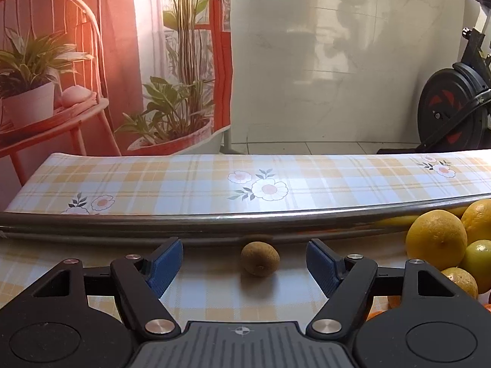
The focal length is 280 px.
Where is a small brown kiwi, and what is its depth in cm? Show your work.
Pixel: (259, 259)
Opposite edges: (240, 259), (279, 259)
Size in the image = 279 - 240 = 39 px
Physical size ~ 2.8 cm
Depth = focal length * physical size / size in the image = 280 * 2.8 / 39 = 20.1 cm
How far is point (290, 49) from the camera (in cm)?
116.2
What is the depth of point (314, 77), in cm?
124.4
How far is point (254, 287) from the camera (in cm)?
20.0
